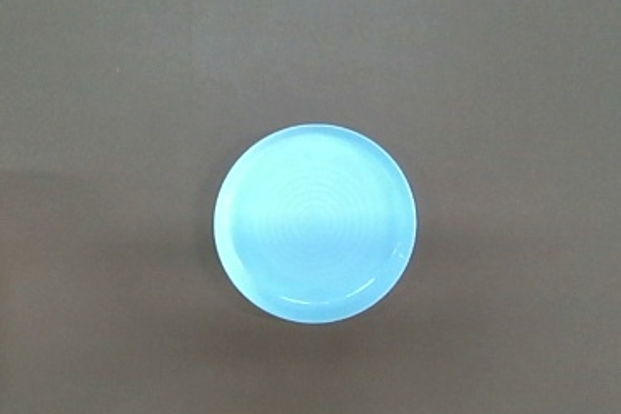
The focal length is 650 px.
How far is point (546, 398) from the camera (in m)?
0.635
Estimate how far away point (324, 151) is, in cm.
59.1
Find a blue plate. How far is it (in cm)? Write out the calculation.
Location: (314, 221)
Endpoints: (244, 294), (386, 152)
Span in the image = √((386 − 244)² + (294 − 152)²) = 201 px
Real span ≈ 18.4 cm
Depth = focal length × real span ÷ span in the image = 650 × 18.4 ÷ 201 = 59.5 cm
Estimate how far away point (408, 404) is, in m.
0.636
